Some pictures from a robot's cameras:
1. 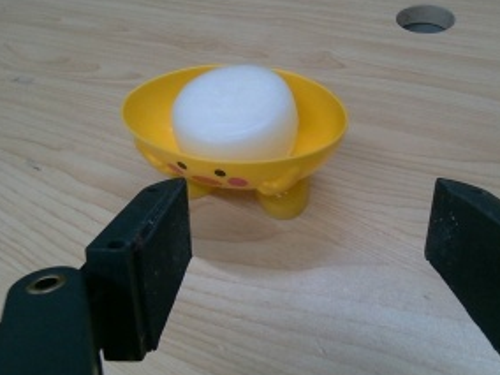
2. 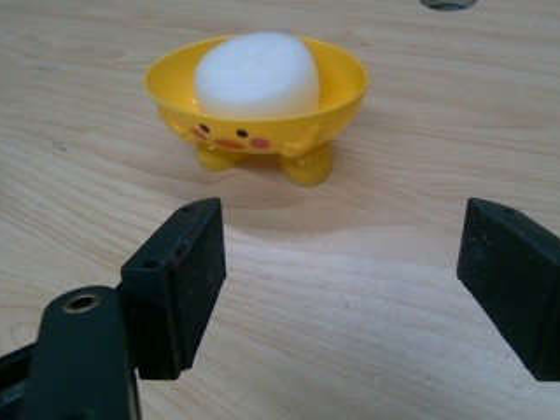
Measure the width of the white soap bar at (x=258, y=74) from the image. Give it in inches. 2.5 inches
